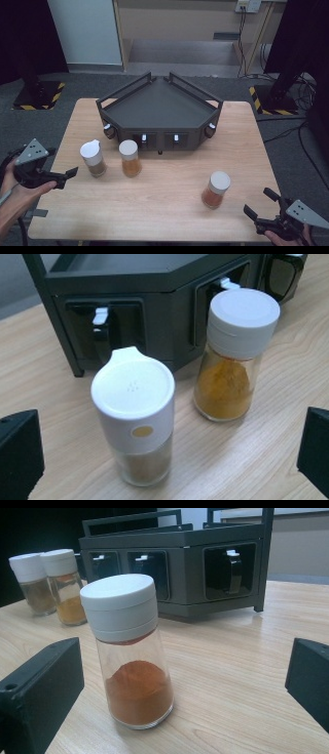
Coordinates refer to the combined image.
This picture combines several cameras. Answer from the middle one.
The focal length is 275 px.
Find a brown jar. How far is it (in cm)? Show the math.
Location: (225, 388)
Edges: (222, 421), (248, 289)
Span in the image = √((248 - 222)² + (421 - 289)²) = 135 px
True span ≈ 17.2 cm
Distance = focal length × true span / span in the image = 275 × 17.2 / 135 = 35.0 cm
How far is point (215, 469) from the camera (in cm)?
36.0
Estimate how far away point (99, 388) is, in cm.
24.5
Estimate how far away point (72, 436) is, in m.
0.41
